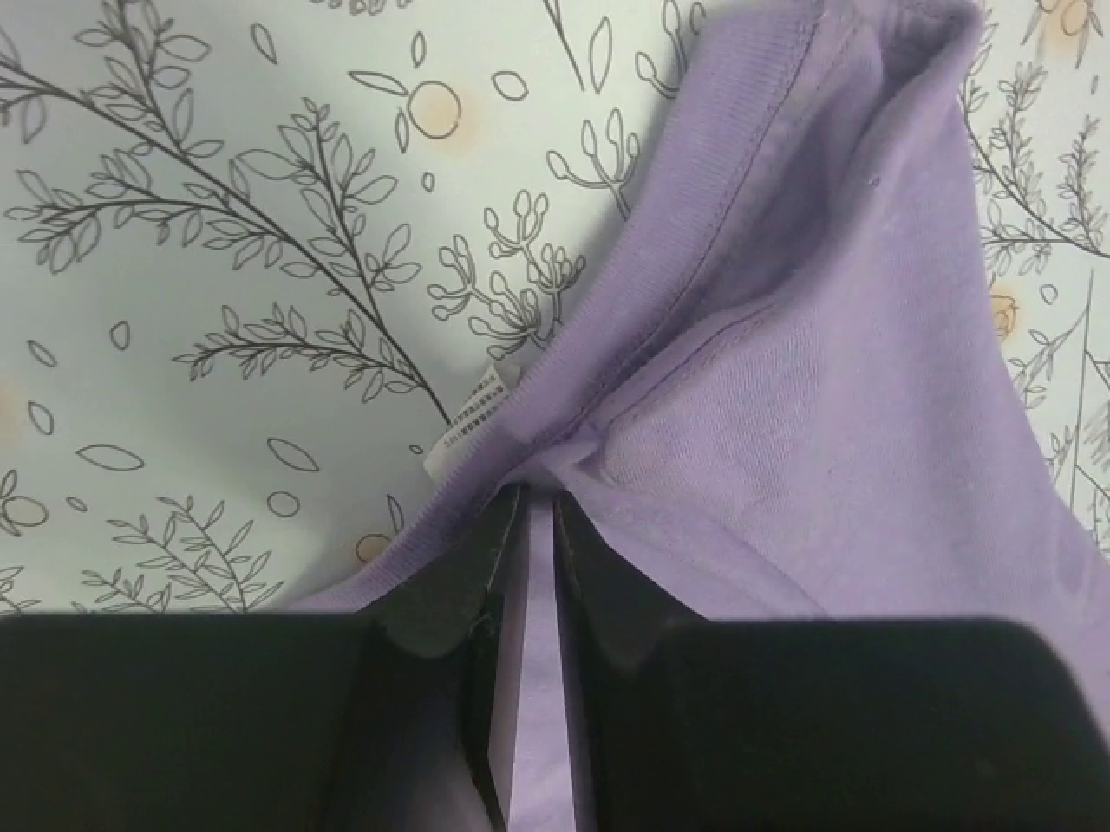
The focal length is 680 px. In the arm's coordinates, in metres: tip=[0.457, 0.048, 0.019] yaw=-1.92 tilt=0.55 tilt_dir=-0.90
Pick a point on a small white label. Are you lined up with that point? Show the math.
Small white label: pixel (472, 422)
Spot straight below the gripper: (527, 492)
Error right in the image: about -0.012 m
Error up in the image: about 0.019 m
Image right, in the arm's axes = (cos(yaw), sin(yaw)) = (cos(-1.92), sin(-1.92)) = (-0.342, -0.940)
Image up, in the arm's axes = (-sin(yaw), cos(yaw)) = (0.940, -0.342)
Move = error right * image right + error up * image up = -0.012 * (-0.342, -0.940) + 0.019 * (0.940, -0.342) = (0.022, 0.005) m
Goal = tip + move = (0.457, 0.048) + (0.022, 0.005) = (0.479, 0.053) m
Length of the move = sqrt(0.022^2 + 0.005^2) = 0.023 m
Lined up (within 0.02 m)? 0.023 >= 0.02, so no
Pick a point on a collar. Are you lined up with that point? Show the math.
Collar: pixel (694, 227)
Spot straight below the gripper: (527, 492)
Error right in the image: about 0.034 m
Error up in the image: about 0.057 m
Image right, in the arm's axes = (cos(yaw), sin(yaw)) = (cos(-1.92), sin(-1.92)) = (-0.342, -0.940)
Image up, in the arm's axes = (-sin(yaw), cos(yaw)) = (0.940, -0.342)
Move = error right * image right + error up * image up = 0.034 * (-0.342, -0.940) + 0.057 * (0.940, -0.342) = (0.042, -0.051) m
Goal = tip + move = (0.457, 0.048) + (0.042, -0.051) = (0.499, -0.003) m
Length of the move = sqrt(0.042^2 + (-0.051)^2) = 0.066 m
Lined up (within 0.02 m)? 0.066 >= 0.02, so no
